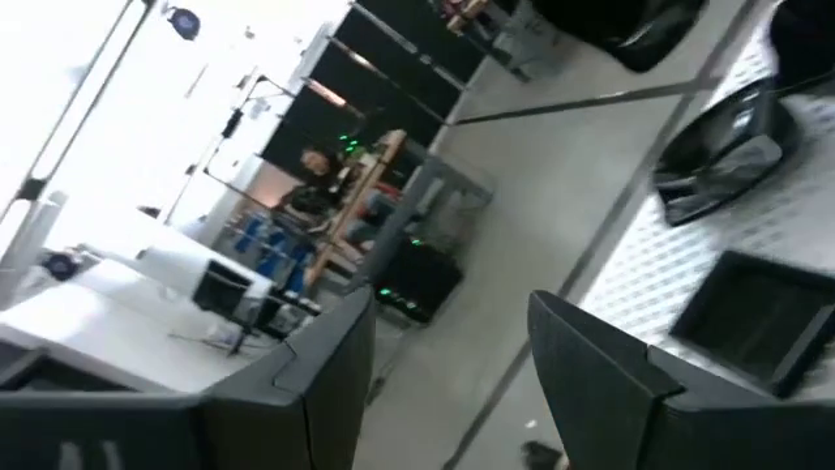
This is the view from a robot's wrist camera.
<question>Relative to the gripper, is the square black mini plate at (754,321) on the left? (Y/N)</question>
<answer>N</answer>
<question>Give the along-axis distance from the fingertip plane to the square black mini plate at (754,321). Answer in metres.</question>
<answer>0.085 m.</answer>
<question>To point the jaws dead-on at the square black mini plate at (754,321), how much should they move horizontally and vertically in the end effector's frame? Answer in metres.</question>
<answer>0.156 m to the right and 0.054 m down.</answer>
